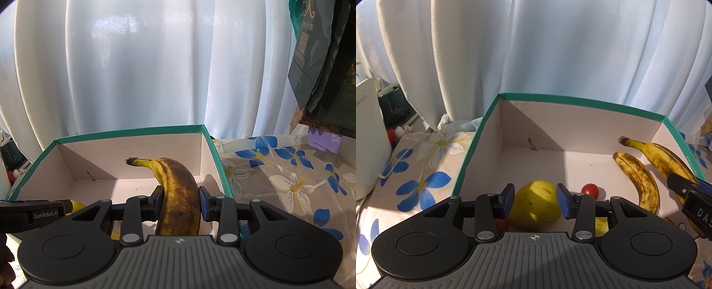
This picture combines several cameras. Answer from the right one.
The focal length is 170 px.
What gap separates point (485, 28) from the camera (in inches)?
10.01

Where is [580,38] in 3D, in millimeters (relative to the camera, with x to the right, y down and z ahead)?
(94, -218, 275)

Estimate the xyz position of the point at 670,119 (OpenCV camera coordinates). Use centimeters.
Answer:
(45.2, -9.0, 40.6)

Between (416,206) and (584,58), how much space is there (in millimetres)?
420

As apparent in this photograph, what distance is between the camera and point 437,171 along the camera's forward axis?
25.0 centimetres

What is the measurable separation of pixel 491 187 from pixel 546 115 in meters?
0.134

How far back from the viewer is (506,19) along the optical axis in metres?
0.240

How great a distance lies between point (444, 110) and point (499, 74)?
168 mm

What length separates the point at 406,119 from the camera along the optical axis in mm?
345

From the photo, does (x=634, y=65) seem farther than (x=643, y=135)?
Yes

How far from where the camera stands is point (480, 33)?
0.259 m

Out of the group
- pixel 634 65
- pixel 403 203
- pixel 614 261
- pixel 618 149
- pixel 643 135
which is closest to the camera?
pixel 614 261

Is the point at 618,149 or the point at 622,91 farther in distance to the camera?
the point at 622,91

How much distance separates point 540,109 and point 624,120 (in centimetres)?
13.8

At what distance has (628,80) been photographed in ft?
1.116

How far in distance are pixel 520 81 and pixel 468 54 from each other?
0.418 feet

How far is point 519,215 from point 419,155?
23.6 centimetres

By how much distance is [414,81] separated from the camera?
0.284 meters

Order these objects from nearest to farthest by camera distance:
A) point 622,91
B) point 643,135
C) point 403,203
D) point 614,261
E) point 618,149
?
point 614,261 → point 403,203 → point 643,135 → point 618,149 → point 622,91

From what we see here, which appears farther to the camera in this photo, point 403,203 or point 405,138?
point 405,138

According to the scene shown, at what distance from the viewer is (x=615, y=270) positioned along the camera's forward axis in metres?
0.039

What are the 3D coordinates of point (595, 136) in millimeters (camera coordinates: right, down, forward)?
(103, -18, 267)

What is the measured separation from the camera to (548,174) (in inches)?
10.25
